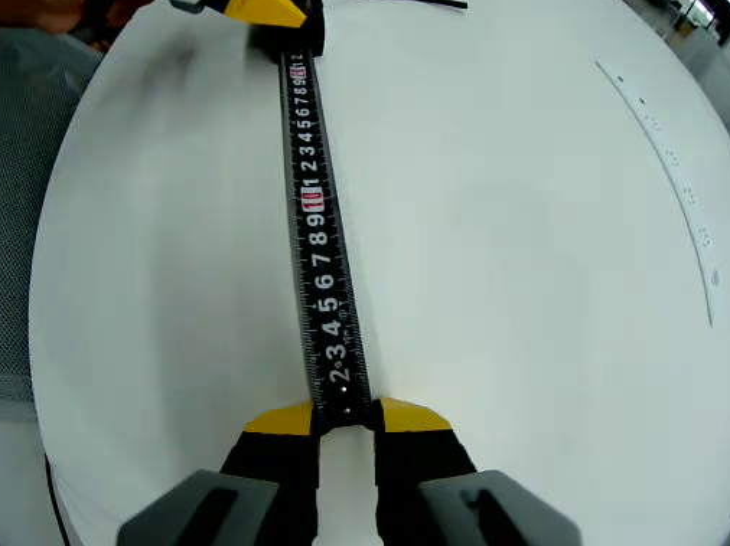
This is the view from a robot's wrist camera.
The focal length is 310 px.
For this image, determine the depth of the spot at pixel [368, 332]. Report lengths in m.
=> 0.136 meters.
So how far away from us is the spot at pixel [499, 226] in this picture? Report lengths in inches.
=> 5.9 inches.
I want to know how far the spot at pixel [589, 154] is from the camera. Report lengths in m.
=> 0.164 meters.
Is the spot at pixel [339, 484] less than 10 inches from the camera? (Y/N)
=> Y.
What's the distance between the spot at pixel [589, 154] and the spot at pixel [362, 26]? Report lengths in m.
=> 0.204 meters.
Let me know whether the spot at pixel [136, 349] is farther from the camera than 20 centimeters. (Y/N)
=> N.
